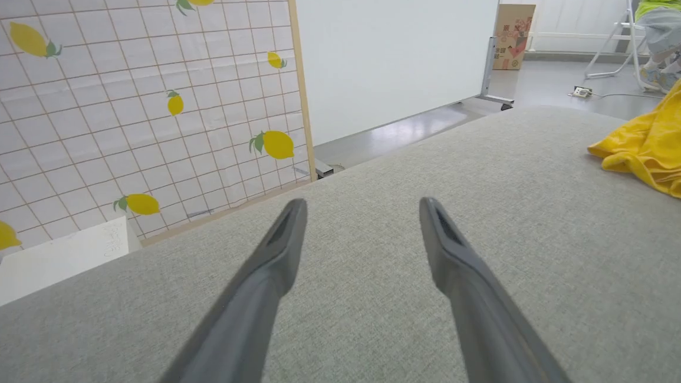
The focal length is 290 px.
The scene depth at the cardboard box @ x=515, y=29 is 2263 millimeters.
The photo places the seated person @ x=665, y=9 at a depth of 1495 millimeters.
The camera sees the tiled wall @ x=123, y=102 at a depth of 543 millimeters.
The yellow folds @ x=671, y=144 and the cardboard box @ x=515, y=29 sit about 2631 millimeters from each other.
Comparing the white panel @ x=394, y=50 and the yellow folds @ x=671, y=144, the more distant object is the white panel.
